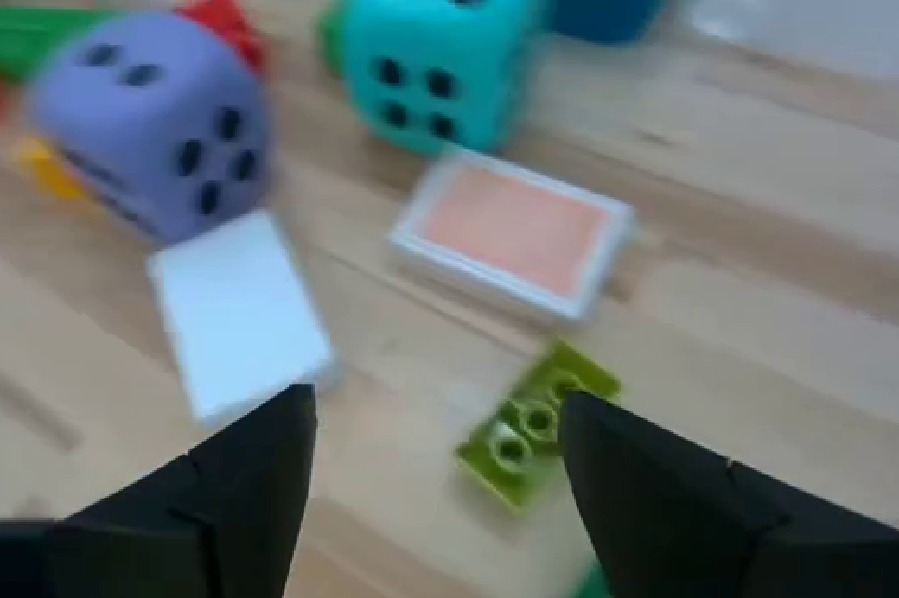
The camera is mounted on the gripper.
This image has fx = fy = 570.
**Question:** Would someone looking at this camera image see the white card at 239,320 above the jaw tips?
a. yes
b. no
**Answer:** a. yes

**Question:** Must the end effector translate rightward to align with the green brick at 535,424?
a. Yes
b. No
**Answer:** a. Yes

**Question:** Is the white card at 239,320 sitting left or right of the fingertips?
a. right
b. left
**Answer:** b. left

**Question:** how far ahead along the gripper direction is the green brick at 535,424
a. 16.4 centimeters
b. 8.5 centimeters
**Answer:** b. 8.5 centimeters

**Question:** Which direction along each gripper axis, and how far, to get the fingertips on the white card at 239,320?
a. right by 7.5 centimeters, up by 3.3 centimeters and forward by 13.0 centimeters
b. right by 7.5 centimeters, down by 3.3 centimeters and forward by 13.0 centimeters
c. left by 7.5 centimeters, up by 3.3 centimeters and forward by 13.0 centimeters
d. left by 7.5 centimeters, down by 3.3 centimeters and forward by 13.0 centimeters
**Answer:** d. left by 7.5 centimeters, down by 3.3 centimeters and forward by 13.0 centimeters

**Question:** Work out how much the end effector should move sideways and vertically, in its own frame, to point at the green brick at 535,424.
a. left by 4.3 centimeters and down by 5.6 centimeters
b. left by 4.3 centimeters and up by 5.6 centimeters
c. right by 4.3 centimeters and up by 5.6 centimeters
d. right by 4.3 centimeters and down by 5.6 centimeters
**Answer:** d. right by 4.3 centimeters and down by 5.6 centimeters

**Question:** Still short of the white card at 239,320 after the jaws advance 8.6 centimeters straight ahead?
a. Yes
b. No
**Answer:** a. Yes

